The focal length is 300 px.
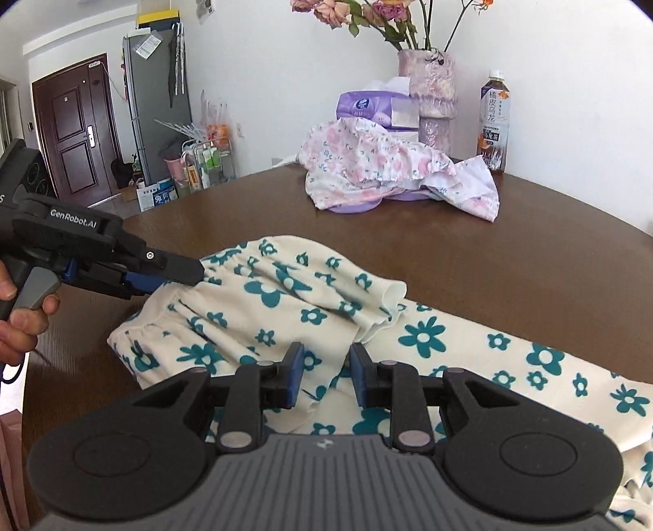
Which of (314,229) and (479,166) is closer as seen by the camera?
(314,229)

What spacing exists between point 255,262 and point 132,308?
140 millimetres

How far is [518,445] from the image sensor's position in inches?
1.78

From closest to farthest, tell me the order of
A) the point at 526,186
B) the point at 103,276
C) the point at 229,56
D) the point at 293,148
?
the point at 103,276 → the point at 526,186 → the point at 293,148 → the point at 229,56

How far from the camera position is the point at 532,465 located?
3.9 centimetres

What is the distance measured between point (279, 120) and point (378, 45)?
676mm

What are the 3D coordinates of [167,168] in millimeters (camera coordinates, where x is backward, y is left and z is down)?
(-2388, 1450, -981)

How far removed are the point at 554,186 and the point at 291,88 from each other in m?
1.03

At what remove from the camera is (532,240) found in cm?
29.5

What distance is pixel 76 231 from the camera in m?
0.13

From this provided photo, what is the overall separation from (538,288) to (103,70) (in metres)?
4.89

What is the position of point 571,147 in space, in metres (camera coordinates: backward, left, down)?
(-0.401, -0.469, -0.246)

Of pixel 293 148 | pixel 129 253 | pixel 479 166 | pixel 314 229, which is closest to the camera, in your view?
pixel 129 253

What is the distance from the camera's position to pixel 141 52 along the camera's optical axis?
1.77m

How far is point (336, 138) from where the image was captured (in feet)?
1.64

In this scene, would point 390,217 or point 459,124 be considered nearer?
point 390,217

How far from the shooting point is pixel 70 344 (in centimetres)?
19.8

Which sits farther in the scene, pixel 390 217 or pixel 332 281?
pixel 390 217

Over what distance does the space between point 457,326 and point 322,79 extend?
1.02 m

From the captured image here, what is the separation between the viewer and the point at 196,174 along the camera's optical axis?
1806 millimetres

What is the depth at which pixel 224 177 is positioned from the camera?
186.9 cm

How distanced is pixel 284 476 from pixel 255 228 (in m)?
0.33

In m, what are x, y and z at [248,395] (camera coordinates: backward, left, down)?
(-0.073, 0.020, 0.031)
